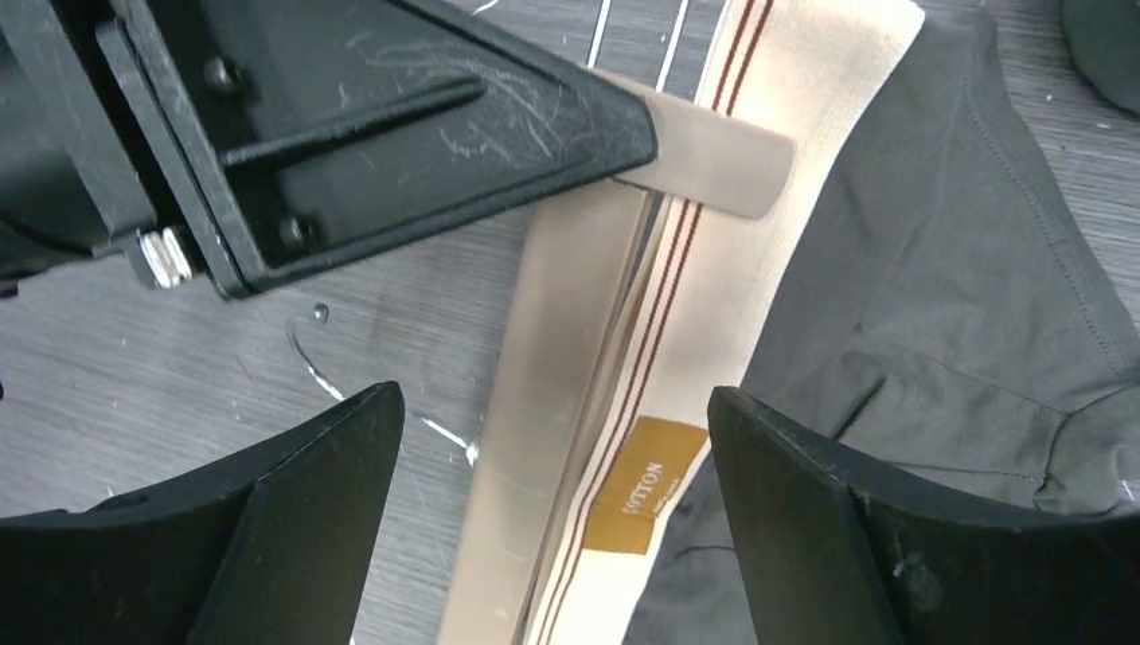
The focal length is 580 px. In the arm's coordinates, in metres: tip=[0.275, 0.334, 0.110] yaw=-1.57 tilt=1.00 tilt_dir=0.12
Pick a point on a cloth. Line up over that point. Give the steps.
Cloth: at (948, 348)
Where the gripper would land: (557, 399)
Error right in the picture: about 0.138 m
Error up in the picture: about 0.020 m
Picture right, in the arm's axes = (cos(yaw), sin(yaw)) = (cos(-1.57), sin(-1.57)) = (0.001, -1.000)
Picture up, in the arm's axes = (-sin(yaw), cos(yaw)) = (1.000, 0.001)
Move = error right * picture right + error up * picture up = 0.138 * (0.001, -1.000) + 0.020 * (1.000, 0.001) = (0.020, -0.138) m
New position = tip + move = (0.275, 0.334) + (0.020, -0.138) = (0.295, 0.196) m
Distance to move = sqrt(0.020^2 + (-0.138)^2) = 0.139 m
Lined up already (within 0.02 m)? 0.139 >= 0.02, so no
